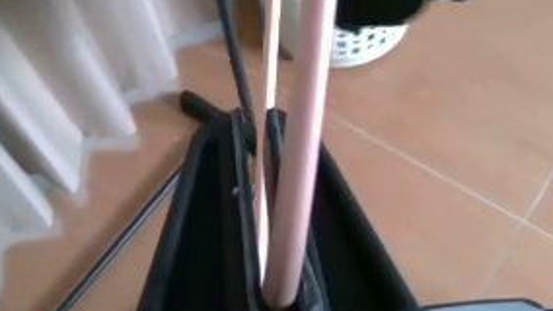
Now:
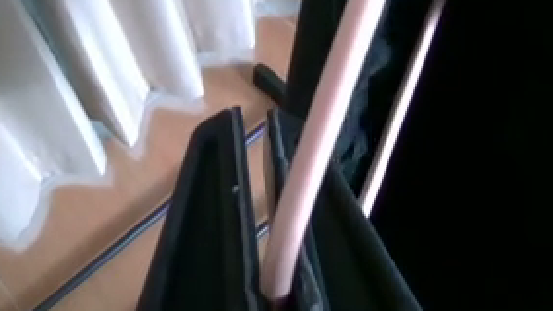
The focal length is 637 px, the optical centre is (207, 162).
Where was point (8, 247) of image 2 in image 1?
out of view
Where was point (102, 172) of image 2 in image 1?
[49, 223]
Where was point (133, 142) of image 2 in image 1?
[75, 189]
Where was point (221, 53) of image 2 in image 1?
[145, 88]
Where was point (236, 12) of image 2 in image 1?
[153, 47]
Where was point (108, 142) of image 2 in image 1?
[50, 194]
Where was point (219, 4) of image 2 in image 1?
[133, 43]
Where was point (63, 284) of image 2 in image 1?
out of view
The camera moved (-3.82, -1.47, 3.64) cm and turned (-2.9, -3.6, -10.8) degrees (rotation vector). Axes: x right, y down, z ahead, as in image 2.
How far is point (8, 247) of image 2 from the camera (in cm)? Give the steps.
Match in image 1: out of view, so can't triangulate
Estimated depth ≈ 129.7 cm
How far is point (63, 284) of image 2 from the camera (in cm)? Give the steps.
Match in image 1: out of view, so can't triangulate
Estimated depth ≈ 122.7 cm
